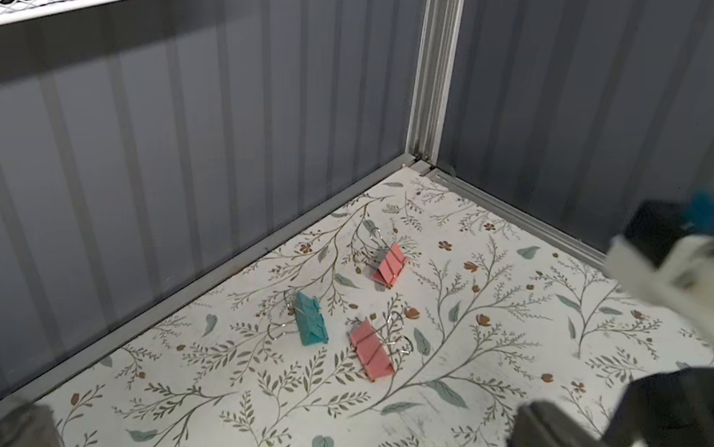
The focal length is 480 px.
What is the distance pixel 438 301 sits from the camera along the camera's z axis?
574mm

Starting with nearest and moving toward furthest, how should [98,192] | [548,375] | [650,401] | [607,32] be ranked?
[650,401] < [98,192] < [548,375] < [607,32]

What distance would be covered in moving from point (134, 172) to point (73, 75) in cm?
11.2

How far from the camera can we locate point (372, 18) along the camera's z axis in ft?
2.017

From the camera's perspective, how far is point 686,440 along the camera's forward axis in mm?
236

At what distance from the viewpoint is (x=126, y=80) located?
393mm

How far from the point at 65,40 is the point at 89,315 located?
0.901 feet

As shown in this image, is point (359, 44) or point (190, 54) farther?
point (359, 44)

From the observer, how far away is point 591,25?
1.988 feet

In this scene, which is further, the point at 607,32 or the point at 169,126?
the point at 607,32

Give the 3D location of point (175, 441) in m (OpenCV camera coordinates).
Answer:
(-0.160, 0.175, 0.426)

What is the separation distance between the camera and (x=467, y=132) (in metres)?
0.784

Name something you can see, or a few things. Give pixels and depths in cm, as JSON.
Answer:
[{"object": "back wall", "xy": [36, 209], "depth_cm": 38.5}]

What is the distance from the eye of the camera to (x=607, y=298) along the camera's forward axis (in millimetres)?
602

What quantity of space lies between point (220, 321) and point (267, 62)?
268 millimetres

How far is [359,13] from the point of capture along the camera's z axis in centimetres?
59.1

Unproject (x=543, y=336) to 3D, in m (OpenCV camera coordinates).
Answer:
(0.184, 0.103, 0.555)

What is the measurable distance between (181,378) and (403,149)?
1.676 ft
